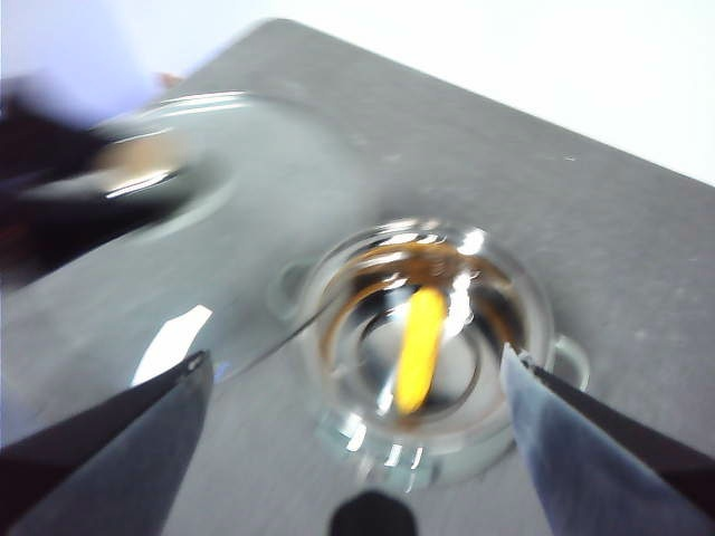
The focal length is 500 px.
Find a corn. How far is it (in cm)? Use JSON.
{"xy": [419, 350], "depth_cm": 49.6}
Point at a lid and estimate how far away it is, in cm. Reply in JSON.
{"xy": [258, 168], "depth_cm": 76.9}
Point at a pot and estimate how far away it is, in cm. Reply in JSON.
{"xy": [525, 295], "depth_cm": 47.1}
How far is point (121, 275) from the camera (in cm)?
67.6
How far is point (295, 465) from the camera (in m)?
0.53
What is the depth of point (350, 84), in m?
0.87
